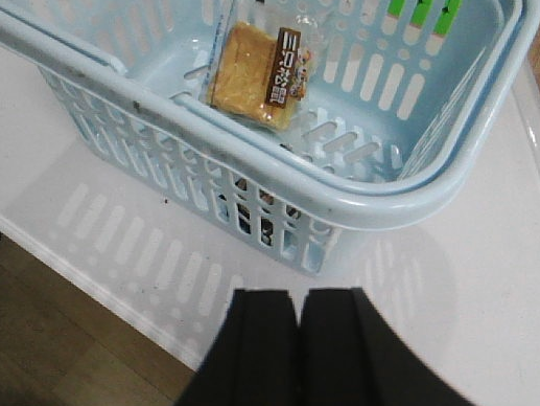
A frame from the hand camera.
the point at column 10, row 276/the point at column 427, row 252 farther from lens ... The point at column 10, row 276.
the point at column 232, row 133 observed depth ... 24.7 centimeters.
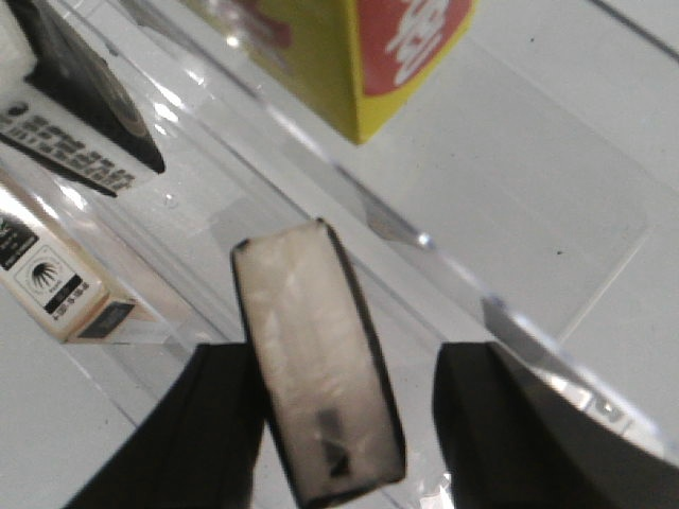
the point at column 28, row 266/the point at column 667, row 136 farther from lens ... The point at column 667, row 136.
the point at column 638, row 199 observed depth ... 26.6 centimeters.
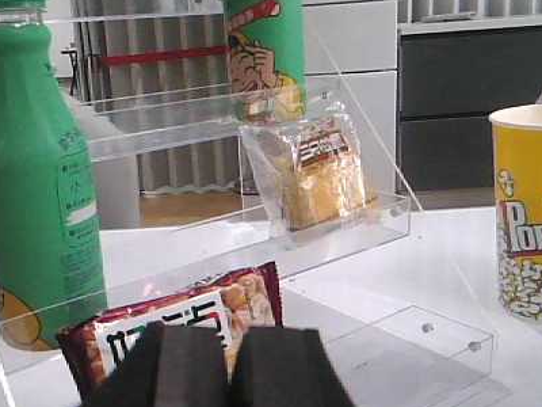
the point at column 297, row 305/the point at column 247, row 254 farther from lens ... The point at column 297, row 305.
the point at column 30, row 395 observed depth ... 52.4 centimeters.
